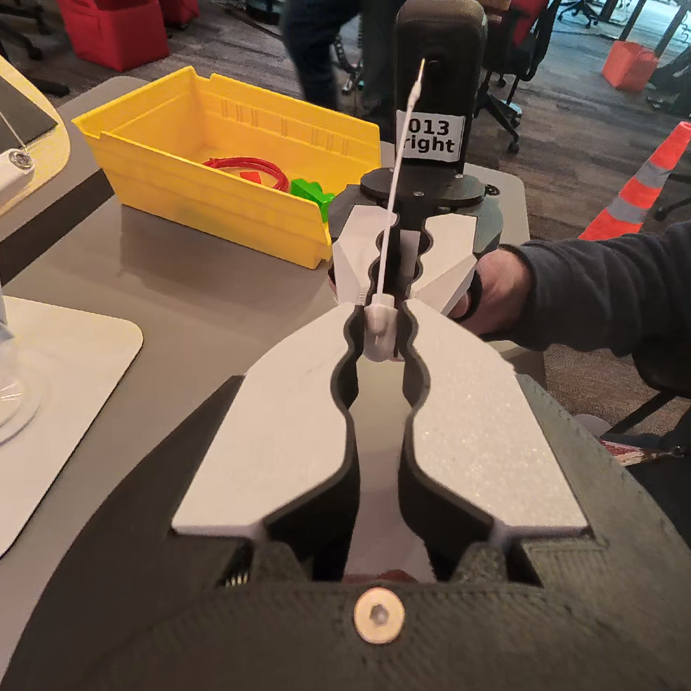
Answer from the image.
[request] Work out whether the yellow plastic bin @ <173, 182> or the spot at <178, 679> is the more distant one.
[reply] the yellow plastic bin @ <173, 182>
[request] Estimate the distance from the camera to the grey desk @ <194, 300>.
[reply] about 44.8 cm
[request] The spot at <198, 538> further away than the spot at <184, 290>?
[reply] nope
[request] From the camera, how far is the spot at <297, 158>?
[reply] about 60.0 cm
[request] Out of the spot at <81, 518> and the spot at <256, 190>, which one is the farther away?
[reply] the spot at <256, 190>
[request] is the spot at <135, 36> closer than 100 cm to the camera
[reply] nope
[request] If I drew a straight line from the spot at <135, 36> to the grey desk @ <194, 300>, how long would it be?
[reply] about 262.3 cm
